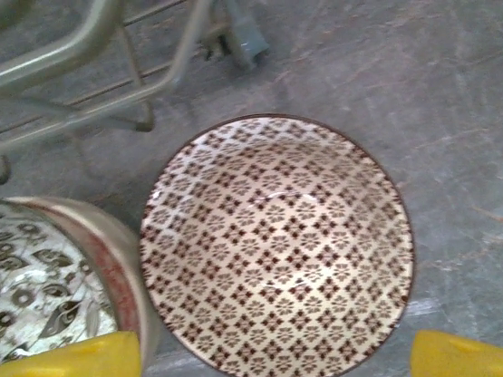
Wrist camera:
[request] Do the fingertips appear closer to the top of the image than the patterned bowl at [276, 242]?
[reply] no
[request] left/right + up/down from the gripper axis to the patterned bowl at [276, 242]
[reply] right 0.1 centimeters, down 2.9 centimeters
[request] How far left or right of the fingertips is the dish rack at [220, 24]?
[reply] left 2.6 centimeters
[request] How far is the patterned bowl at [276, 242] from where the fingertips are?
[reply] 10.8 centimeters
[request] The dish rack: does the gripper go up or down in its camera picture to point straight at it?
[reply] up
